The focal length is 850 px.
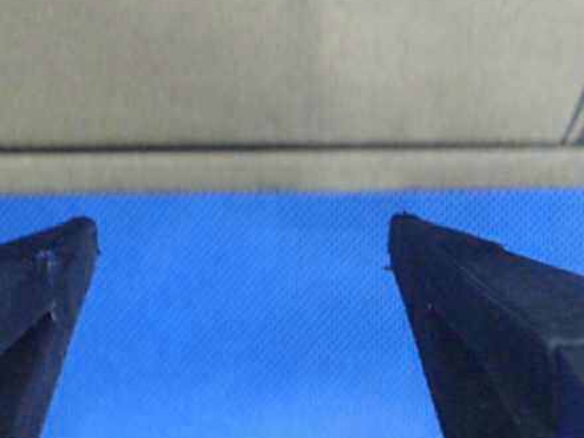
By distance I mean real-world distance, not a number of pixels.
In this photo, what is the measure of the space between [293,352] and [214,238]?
0.030m

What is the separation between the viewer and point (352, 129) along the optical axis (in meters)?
0.102

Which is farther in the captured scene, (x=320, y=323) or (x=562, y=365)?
(x=320, y=323)

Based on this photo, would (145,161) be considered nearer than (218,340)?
Yes

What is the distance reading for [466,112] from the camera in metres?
0.101

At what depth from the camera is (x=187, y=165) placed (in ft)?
0.336

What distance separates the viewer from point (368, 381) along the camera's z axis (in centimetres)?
18.4

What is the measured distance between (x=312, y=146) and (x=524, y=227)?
88 mm

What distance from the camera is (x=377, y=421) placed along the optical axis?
0.186 m

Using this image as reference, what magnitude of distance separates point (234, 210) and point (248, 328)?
0.026 meters

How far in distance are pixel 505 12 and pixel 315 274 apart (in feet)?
0.299

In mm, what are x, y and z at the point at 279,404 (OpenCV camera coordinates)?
(-3, 40, 186)

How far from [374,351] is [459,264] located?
61 millimetres

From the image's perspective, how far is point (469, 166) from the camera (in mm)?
102

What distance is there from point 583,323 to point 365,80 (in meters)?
0.039

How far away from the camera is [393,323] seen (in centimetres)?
18.2

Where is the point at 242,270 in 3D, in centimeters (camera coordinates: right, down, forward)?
(-1.1, 1.1, 18.0)

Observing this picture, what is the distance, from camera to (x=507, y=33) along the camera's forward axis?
99 millimetres

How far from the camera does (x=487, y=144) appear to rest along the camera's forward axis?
0.102m

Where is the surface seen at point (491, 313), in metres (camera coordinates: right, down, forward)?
(0.026, 0.012, 0.112)

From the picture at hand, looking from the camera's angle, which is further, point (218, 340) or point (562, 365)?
point (218, 340)
